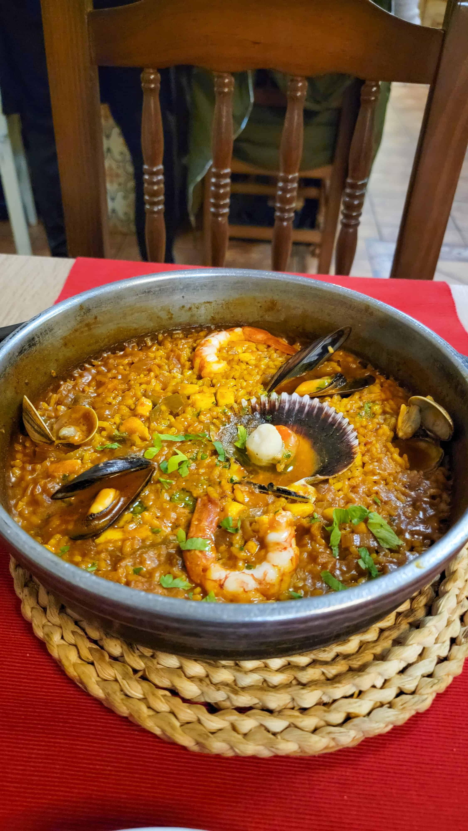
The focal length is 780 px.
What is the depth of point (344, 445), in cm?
50.3
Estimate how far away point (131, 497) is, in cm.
45.7
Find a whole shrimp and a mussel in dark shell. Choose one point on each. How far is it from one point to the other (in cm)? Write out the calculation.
Whole shrimp: at (244, 578), depth ≈ 40.5 cm
Mussel in dark shell: at (106, 492), depth ≈ 45.3 cm
Gap across the image ≈ 8.8 cm
Depth gap = 45.3 − 40.5 = 4.8 cm
Distance = √(gap across the image² + depth gap²) = √(8.8² + 4.8²) = 10.0 cm
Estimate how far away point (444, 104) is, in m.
0.690
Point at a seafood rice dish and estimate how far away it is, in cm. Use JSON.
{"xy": [234, 466], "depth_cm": 48.4}
